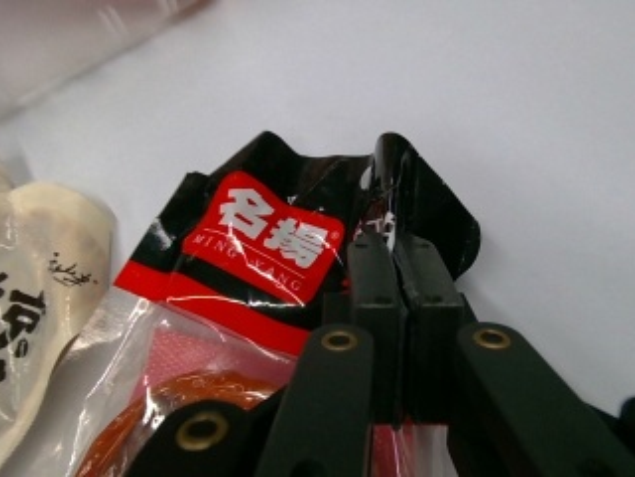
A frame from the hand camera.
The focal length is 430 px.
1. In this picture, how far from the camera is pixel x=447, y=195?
Approx. 9.6 cm
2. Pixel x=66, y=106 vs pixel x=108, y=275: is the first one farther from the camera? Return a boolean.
True
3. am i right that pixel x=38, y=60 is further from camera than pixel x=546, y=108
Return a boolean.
True
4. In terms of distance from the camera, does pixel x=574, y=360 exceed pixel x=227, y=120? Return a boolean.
False
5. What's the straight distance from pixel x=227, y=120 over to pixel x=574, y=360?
Approx. 14.0 cm
